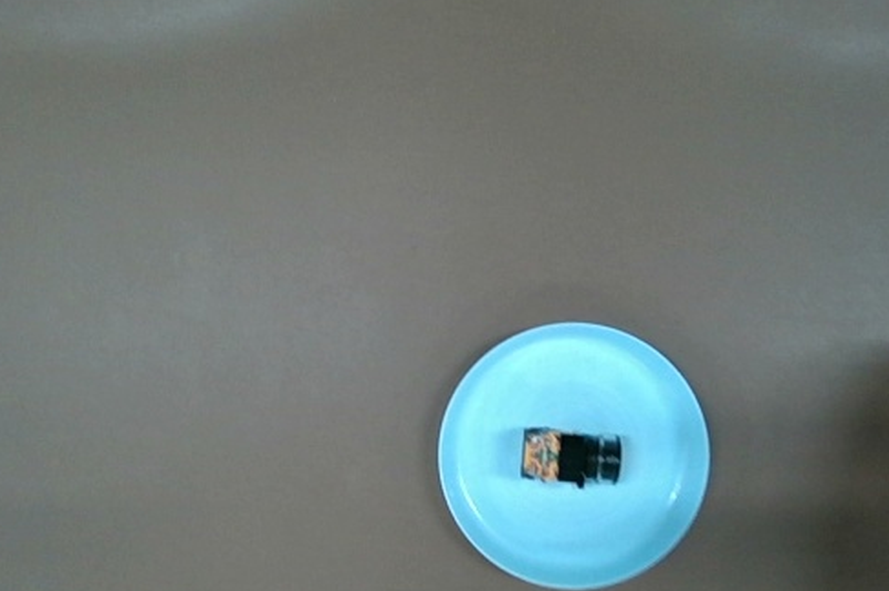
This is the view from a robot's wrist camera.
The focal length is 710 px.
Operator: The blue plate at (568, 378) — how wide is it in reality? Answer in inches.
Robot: 7.4 in, roughly.
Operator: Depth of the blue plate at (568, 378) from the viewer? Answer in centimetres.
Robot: The depth is 50.3 cm.
